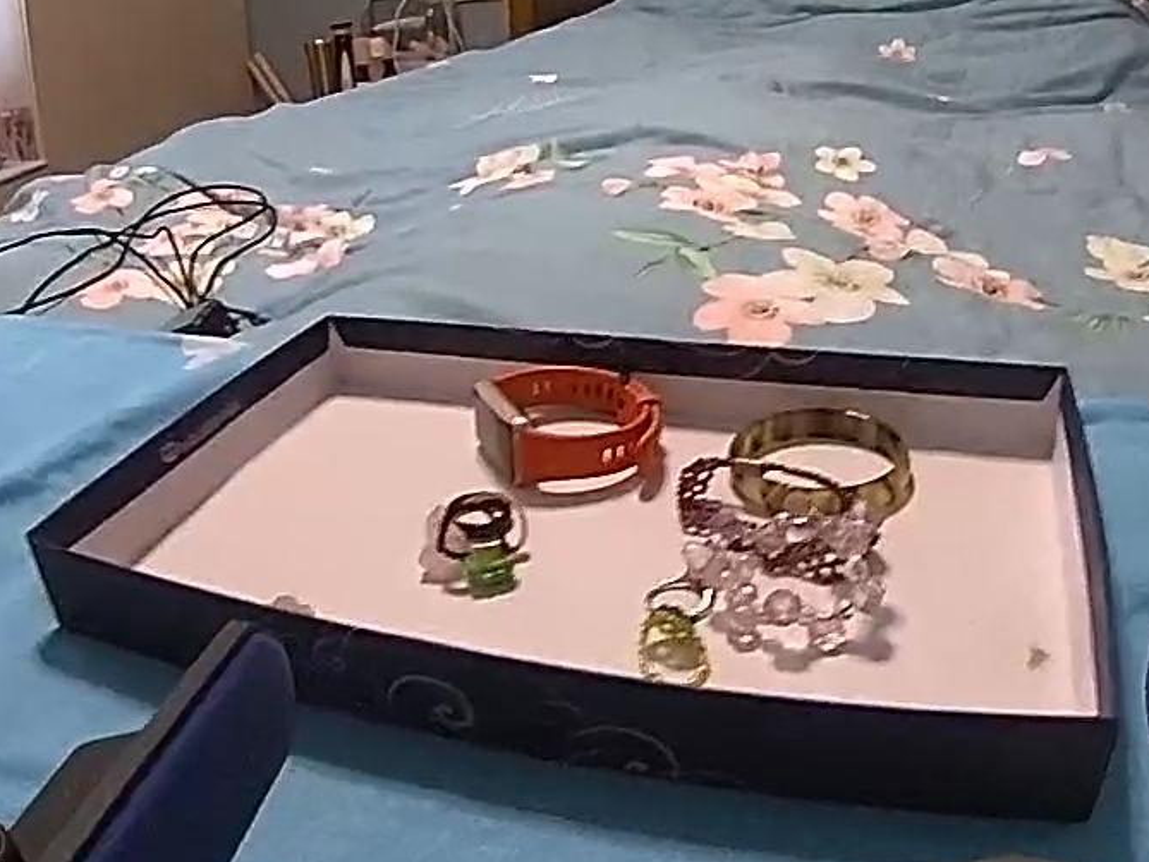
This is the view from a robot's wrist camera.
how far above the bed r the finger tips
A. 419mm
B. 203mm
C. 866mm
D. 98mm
D
